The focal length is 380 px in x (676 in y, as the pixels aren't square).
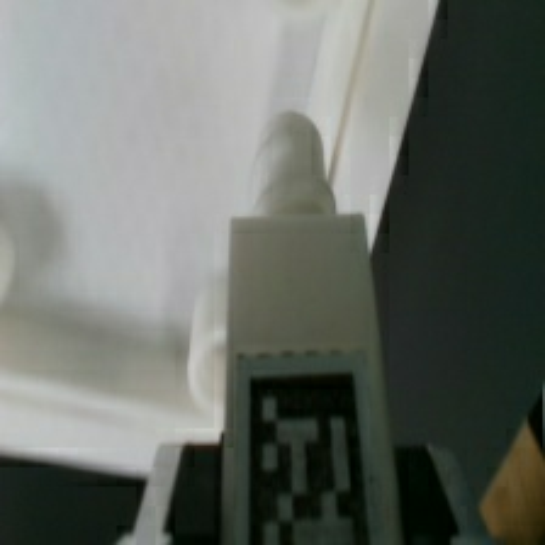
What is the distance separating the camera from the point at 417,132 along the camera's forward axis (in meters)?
0.17

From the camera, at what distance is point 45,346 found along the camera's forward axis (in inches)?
7.30

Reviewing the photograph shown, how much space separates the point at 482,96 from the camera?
170 millimetres

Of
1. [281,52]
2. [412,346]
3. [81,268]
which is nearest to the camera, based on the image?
[281,52]

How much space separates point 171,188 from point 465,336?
0.16m

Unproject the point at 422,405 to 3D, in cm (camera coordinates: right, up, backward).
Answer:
(8.6, -4.5, -22.6)

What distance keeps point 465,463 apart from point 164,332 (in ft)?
0.64

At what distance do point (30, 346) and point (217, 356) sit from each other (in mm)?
93

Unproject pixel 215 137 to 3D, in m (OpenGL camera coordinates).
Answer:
(-0.026, 0.031, -0.163)

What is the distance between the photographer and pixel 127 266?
178 mm

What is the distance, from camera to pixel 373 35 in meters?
0.14

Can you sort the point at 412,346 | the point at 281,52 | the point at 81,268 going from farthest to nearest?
the point at 412,346
the point at 81,268
the point at 281,52

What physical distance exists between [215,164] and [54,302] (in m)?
0.09

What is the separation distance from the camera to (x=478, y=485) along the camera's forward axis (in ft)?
0.84

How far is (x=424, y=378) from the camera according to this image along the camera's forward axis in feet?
0.72

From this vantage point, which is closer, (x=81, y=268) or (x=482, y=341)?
(x=81, y=268)

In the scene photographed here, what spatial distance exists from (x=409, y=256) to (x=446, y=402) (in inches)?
2.70

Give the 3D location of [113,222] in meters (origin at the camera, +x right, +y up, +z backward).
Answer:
(-0.072, 0.011, -0.171)

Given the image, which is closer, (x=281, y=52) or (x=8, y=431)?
(x=281, y=52)

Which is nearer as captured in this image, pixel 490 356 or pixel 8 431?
pixel 8 431

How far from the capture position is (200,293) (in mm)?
186

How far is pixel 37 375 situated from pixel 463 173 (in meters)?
0.21

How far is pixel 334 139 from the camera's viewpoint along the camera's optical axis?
14.7 centimetres
